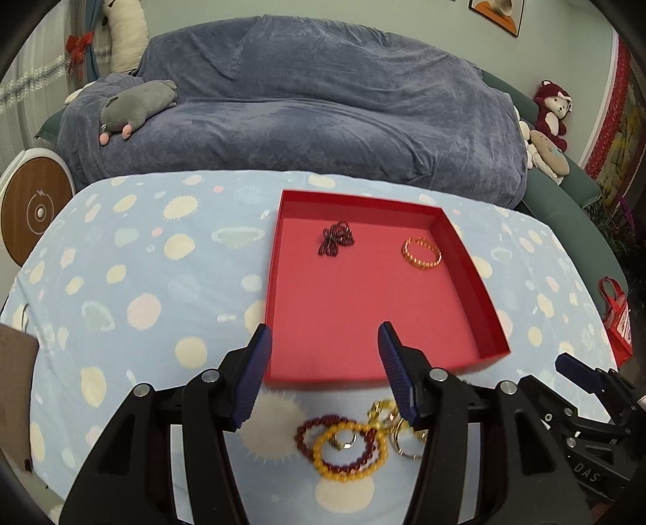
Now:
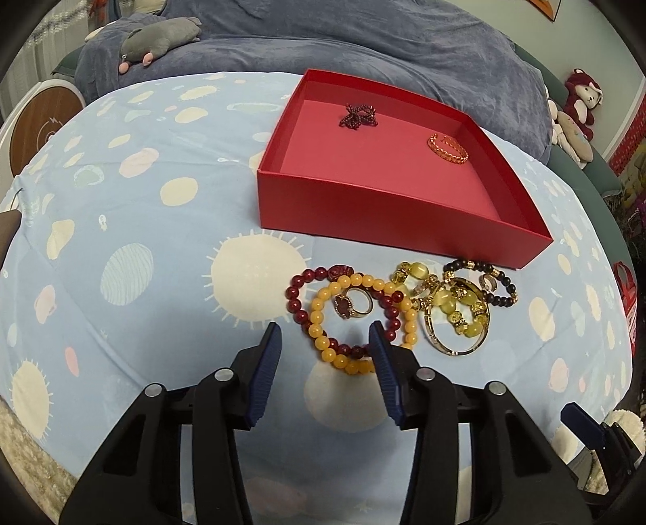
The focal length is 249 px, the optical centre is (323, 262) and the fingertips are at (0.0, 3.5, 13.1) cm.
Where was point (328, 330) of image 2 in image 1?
[326, 460]
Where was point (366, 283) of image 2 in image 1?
[349, 427]
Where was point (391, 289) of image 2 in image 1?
[368, 427]
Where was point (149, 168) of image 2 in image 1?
[156, 322]
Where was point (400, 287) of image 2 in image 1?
[374, 424]
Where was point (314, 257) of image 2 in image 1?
[310, 409]
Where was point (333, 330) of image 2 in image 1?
[329, 458]
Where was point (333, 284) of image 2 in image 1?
[326, 432]
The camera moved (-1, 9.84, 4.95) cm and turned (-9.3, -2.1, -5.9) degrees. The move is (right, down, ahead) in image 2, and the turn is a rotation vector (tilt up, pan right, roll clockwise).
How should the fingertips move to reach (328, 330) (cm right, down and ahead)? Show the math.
Match in image 1: (326, 460)
Lens distortion: too large to triangulate
Estimated depth ≈ 13.7 cm
Right of the camera ≈ 0.3 cm
Down from the camera ≈ 3.9 cm
From the fingertips = (right, down, depth) − fingertips = (0.3, 3.9, 13.7) − (0.0, 3.5, 13.1) = (0.3, 0.4, 0.6) cm
Would the fingertips close on that exact spot? maybe
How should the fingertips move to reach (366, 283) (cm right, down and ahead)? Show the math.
Match in image 1: (349, 427)
Lens distortion: too large to triangulate
Estimated depth ≈ 14.5 cm
Right of the camera = (x − centre x) × depth ÷ focal length = (366 − 323) × 14.5 ÷ 249 = 2.5 cm
Down from the camera = (y − centre y) × depth ÷ focal length = (283 − 262) × 14.5 ÷ 249 = 1.2 cm
From the fingertips = (right, down, depth) − fingertips = (2.5, 1.2, 14.5) − (0.0, 3.5, 13.1) = (2.5, -2.3, 1.4) cm
Would the fingertips close on that exact spot? no
